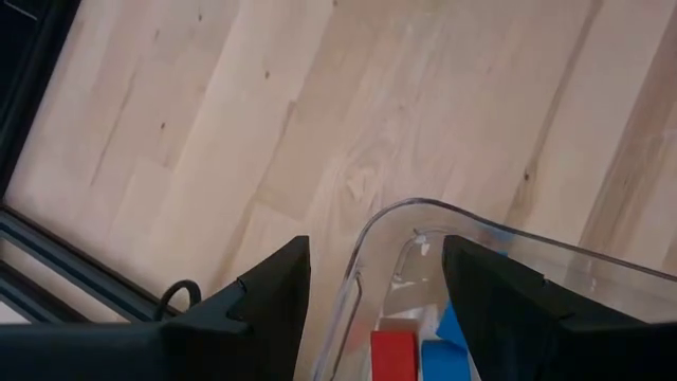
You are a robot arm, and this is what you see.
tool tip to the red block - 14.4 cm
